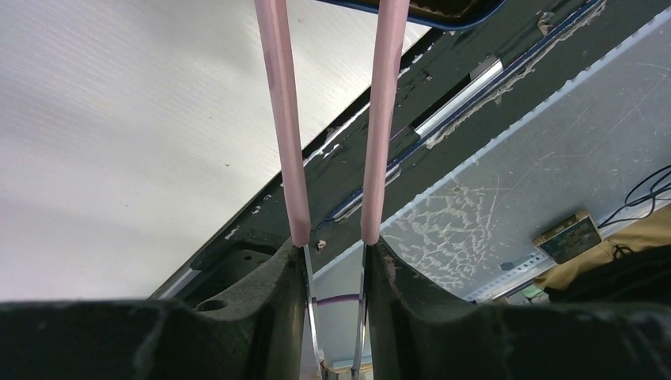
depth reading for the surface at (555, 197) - 39.3 cm
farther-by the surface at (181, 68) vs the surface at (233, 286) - 7.8 cm
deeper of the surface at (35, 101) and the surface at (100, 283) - the surface at (100, 283)
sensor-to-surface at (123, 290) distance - 28.5 cm
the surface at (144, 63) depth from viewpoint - 15.7 cm
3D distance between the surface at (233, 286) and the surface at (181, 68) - 12.4 cm
